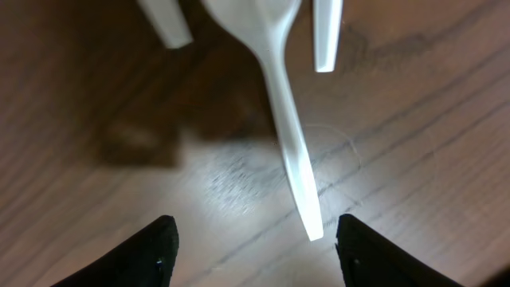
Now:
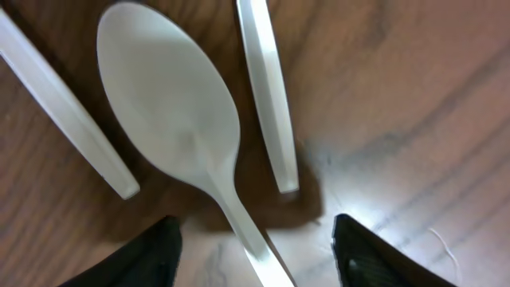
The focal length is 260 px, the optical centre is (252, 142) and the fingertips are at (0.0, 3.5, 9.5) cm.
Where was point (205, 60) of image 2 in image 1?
out of view
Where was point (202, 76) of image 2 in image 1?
out of view
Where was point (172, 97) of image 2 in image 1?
out of view
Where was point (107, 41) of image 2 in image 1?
out of view
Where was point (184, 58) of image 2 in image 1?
out of view
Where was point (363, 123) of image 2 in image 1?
[403, 18]
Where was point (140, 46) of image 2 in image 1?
out of view
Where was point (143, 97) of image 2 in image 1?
out of view
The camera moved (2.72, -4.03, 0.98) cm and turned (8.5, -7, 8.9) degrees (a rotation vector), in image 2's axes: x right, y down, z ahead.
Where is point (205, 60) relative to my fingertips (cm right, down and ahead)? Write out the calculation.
Match in image 1: out of view, so can't triangulate
Estimated depth ≈ 8.7 cm
Right of the camera = (x − centre x) × depth / focal length = (205 − 252) × 8.7 / 260 = -1.6 cm
Down from the camera = (y − centre y) × depth / focal length = (60 − 142) × 8.7 / 260 = -2.7 cm
Offset = (right, down, depth) − fingertips = (-1.6, -2.7, 8.7) − (0.0, 3.5, 9.5) = (-1.6, -6.2, -0.8) cm
Between the fingers? no
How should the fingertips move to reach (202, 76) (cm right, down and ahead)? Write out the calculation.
Match in image 1: out of view, so can't triangulate
Estimated depth ≈ 8.8 cm
Right of the camera = (x − centre x) × depth / focal length = (202 − 252) × 8.8 / 260 = -1.7 cm
Down from the camera = (y − centre y) × depth / focal length = (76 − 142) × 8.8 / 260 = -2.2 cm
Offset = (right, down, depth) − fingertips = (-1.7, -2.2, 8.8) − (0.0, 3.5, 9.5) = (-1.7, -5.7, -0.7) cm
Between the fingers? no
